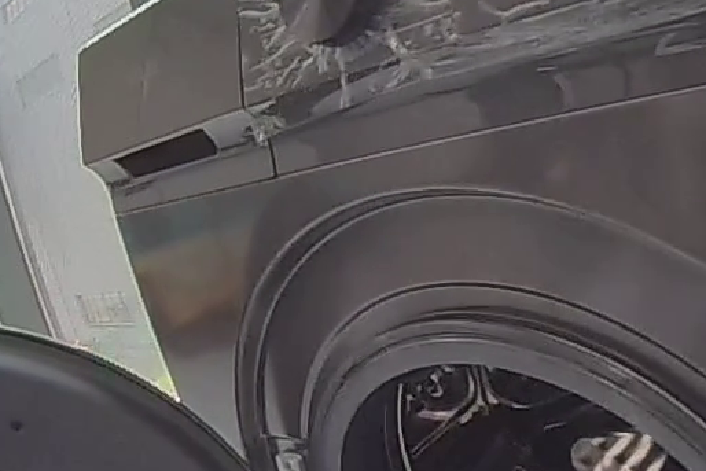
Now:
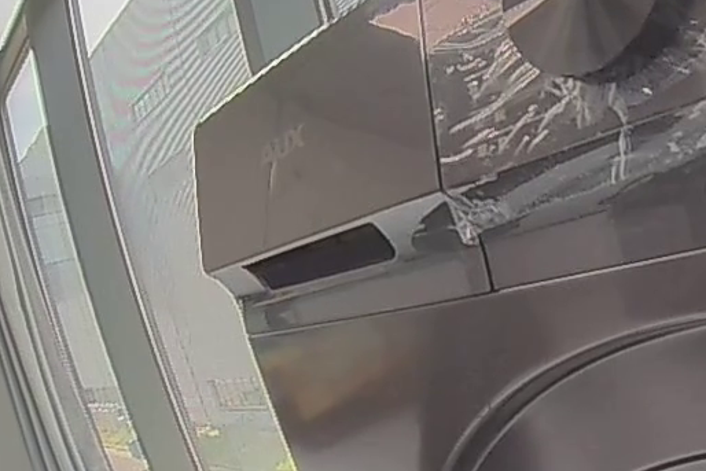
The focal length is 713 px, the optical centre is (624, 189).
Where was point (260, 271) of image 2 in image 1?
[125, 162]
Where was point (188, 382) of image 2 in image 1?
[59, 288]
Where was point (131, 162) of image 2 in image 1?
[3, 66]
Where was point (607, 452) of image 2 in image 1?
[357, 290]
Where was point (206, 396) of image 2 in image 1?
[76, 302]
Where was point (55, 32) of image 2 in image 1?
out of view
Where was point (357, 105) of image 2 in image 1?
[195, 46]
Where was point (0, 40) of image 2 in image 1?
out of view
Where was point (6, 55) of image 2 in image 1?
out of view
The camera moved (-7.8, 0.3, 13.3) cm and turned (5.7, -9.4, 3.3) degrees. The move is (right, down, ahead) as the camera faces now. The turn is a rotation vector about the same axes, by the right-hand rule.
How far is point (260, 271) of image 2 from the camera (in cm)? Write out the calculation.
Match in image 1: (125, 162)
Lens distortion: too large to triangulate
Depth ≈ 33.3 cm
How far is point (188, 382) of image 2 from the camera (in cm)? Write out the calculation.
Match in image 1: (59, 288)
Lens distortion: too large to triangulate
Depth ≈ 204.2 cm
